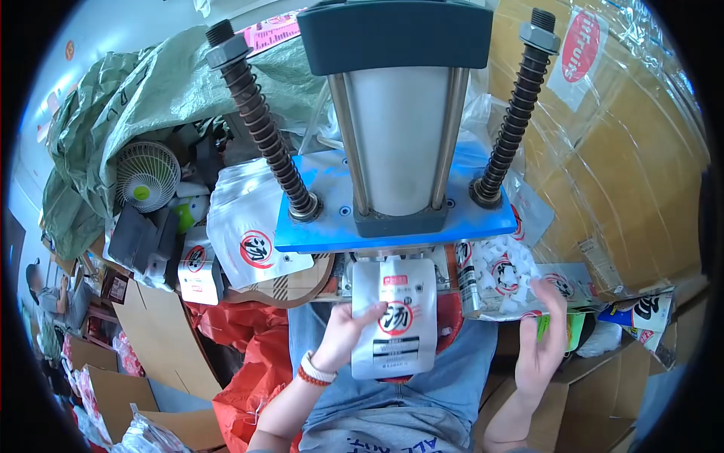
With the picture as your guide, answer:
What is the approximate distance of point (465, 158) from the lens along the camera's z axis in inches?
8.78

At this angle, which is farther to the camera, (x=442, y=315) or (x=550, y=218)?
(x=442, y=315)

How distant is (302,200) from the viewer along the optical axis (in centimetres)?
20.3

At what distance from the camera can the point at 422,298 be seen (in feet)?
1.054

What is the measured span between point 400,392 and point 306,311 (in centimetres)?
29.3

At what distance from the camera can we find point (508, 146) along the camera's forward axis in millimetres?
147

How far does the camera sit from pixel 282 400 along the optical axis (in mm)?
271

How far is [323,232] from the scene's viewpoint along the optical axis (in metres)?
0.207

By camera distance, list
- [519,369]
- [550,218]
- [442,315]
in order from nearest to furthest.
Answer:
1. [519,369]
2. [550,218]
3. [442,315]

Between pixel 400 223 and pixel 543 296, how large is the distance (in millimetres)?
161

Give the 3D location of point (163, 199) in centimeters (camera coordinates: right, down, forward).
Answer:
(-50.7, -5.7, 41.8)

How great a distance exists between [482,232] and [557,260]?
199mm

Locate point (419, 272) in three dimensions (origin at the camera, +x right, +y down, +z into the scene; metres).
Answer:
(0.083, 0.074, 0.333)

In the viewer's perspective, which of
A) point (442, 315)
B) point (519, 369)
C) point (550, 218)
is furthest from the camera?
point (442, 315)

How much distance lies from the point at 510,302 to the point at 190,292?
677 mm

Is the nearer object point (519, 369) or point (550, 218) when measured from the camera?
point (519, 369)

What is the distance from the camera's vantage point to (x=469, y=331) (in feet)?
1.588

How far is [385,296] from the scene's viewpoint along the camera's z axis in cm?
33.0

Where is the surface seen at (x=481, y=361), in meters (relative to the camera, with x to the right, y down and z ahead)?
(0.273, 0.323, 0.415)

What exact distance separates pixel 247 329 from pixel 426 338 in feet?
3.089

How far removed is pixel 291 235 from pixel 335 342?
0.171 m

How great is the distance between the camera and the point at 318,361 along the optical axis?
0.909 feet
